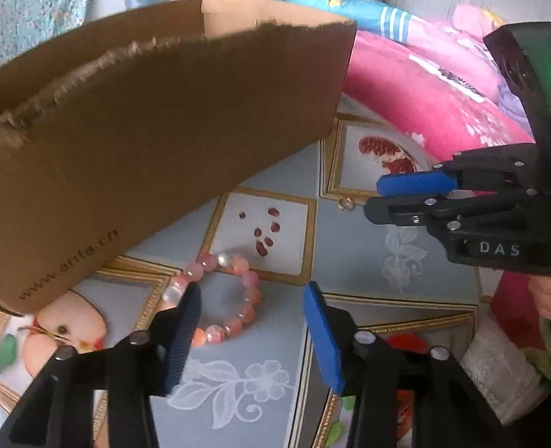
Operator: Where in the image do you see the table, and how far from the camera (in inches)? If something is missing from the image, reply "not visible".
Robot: (234, 401), 4.2 inches
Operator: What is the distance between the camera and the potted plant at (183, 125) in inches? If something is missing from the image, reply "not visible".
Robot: not visible
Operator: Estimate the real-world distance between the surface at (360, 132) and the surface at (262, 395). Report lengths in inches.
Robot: 9.8 inches
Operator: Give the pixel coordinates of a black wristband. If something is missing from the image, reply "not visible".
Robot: not visible
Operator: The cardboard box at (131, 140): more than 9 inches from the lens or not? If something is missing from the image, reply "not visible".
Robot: no
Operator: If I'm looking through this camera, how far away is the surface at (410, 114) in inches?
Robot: 12.4 inches
